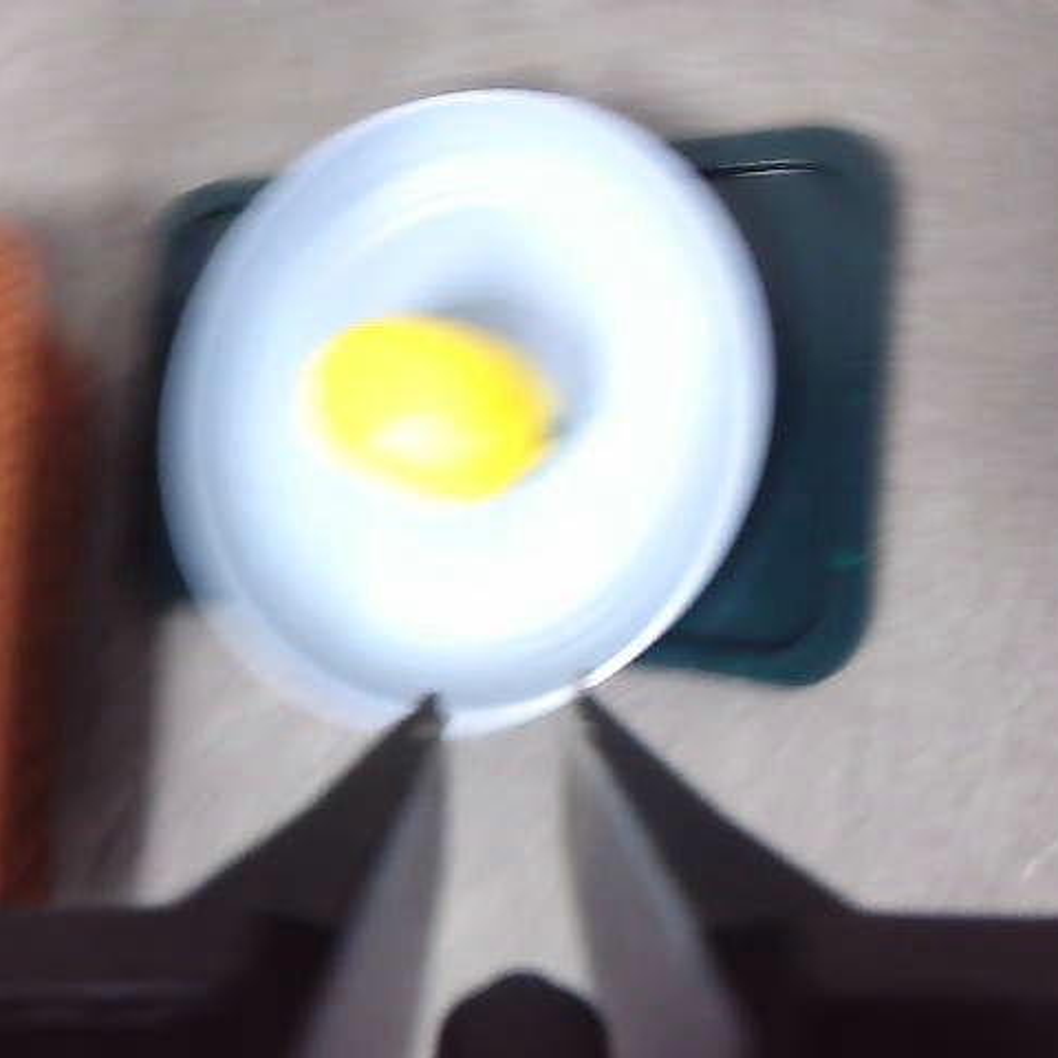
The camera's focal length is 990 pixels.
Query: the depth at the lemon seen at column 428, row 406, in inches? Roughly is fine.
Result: From the viewpoint of this photo, the lemon seen at column 428, row 406 is 11 inches away.
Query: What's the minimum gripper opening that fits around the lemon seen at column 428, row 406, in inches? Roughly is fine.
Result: The lemon seen at column 428, row 406 is approximately 2 inches in width.
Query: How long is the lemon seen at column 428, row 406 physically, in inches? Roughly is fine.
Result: The actual length of the lemon seen at column 428, row 406 is close to 3 inches.
